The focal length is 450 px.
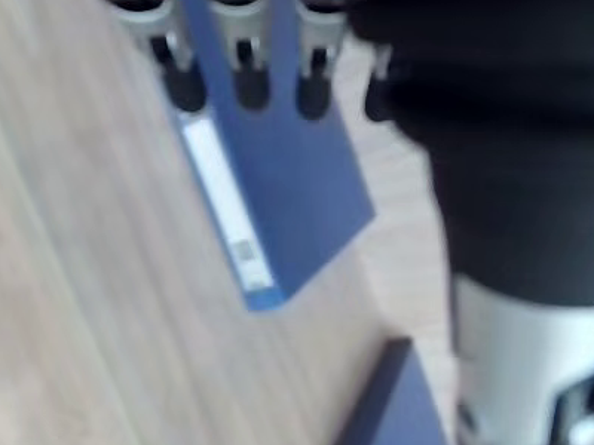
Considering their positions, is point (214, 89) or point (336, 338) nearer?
point (214, 89)

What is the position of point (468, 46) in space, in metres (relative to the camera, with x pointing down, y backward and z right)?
(-0.017, -0.042, 0.017)

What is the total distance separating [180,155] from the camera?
338 mm

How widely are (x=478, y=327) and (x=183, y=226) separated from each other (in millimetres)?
293

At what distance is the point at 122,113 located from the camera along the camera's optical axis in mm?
302

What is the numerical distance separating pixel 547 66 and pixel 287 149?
1.176ft

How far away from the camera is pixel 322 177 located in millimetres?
433

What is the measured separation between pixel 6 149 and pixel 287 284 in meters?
0.206

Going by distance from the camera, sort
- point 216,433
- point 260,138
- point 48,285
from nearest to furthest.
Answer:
1. point 48,285
2. point 216,433
3. point 260,138

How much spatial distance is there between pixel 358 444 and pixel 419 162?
284 mm

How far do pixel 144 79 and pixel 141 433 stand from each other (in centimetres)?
23.4

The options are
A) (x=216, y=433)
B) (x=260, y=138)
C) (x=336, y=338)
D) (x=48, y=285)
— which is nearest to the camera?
(x=48, y=285)

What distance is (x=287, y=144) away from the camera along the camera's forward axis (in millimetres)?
394

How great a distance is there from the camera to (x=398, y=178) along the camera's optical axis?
0.492 m

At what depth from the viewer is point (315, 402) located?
410 mm

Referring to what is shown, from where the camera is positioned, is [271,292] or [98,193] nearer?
[98,193]

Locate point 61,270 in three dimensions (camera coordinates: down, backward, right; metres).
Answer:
(0.026, -0.245, -0.127)

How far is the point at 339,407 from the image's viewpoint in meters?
0.442

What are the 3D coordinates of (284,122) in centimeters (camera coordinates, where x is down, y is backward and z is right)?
(-9.0, -39.6, -1.2)

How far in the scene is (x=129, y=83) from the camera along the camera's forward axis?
0.312 m

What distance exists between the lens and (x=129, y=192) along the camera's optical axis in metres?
0.293

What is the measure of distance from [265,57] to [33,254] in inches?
7.23

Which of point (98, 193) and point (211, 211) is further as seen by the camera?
point (211, 211)
